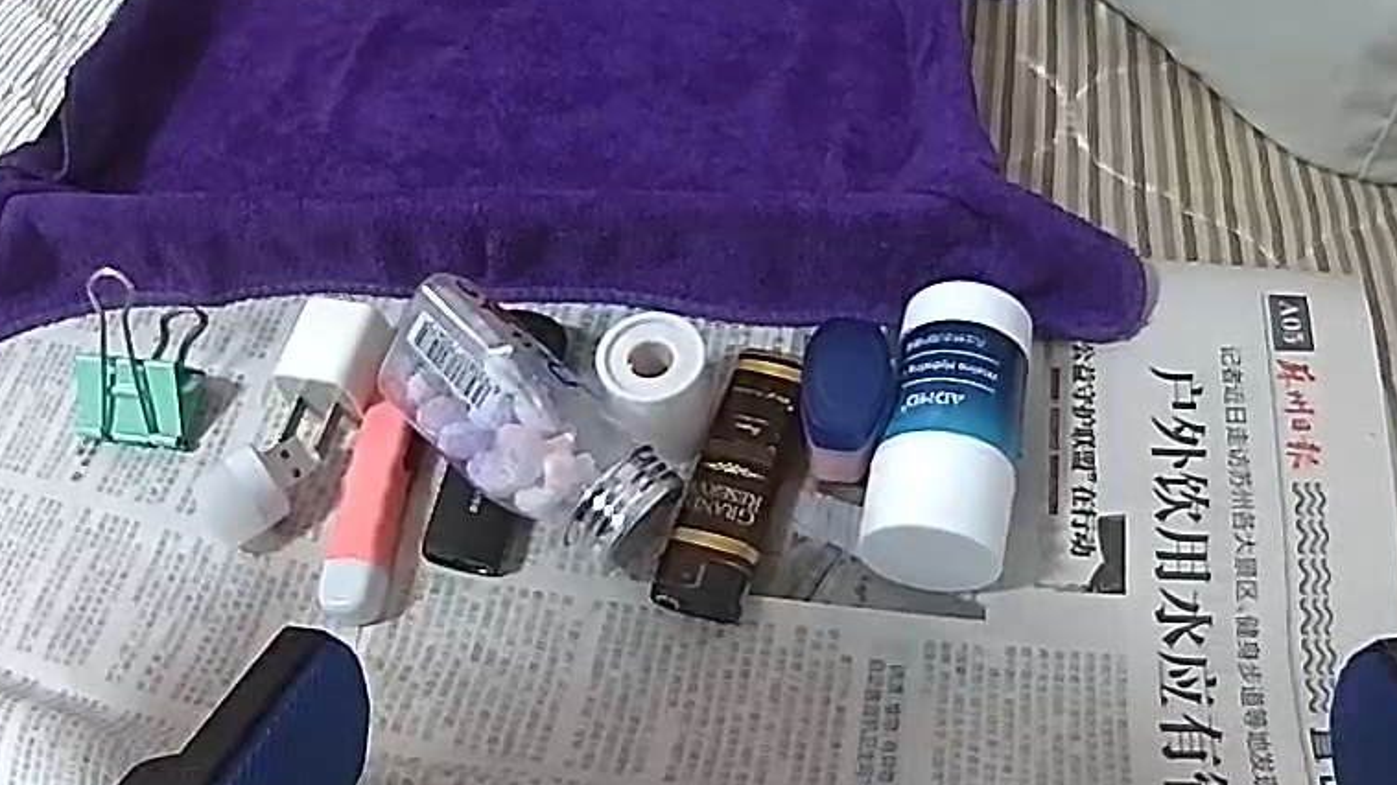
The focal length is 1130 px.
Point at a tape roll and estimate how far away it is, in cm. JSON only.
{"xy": [658, 380], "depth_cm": 28.0}
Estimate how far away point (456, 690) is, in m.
0.251
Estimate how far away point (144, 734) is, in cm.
22.7
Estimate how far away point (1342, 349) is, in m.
0.310
